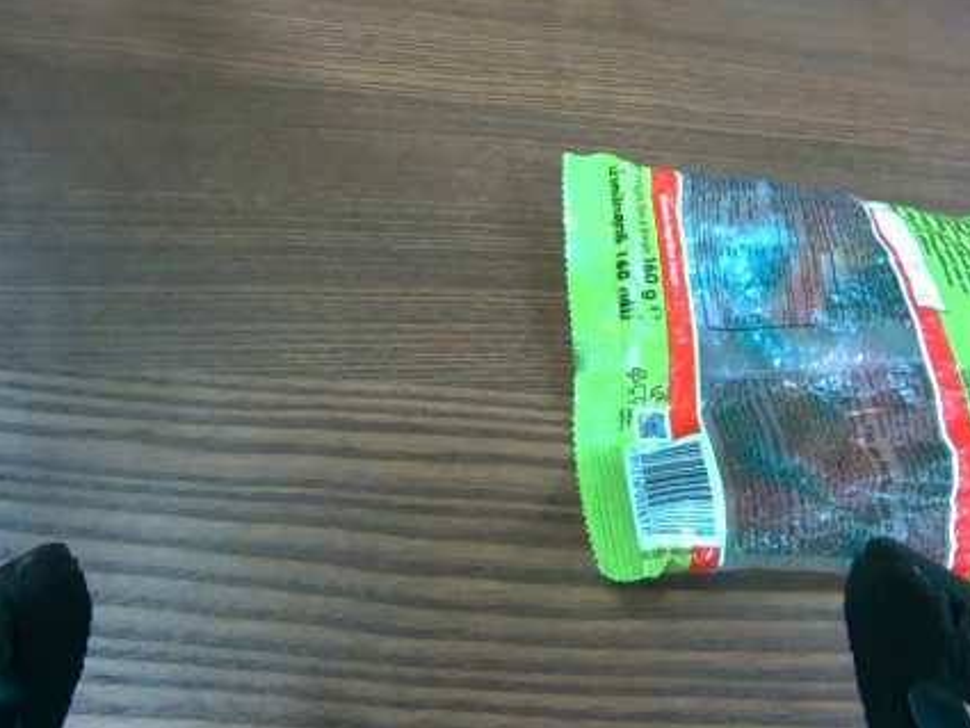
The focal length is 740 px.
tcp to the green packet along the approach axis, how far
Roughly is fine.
The green packet is 113 mm ahead.

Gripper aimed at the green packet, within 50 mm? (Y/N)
N

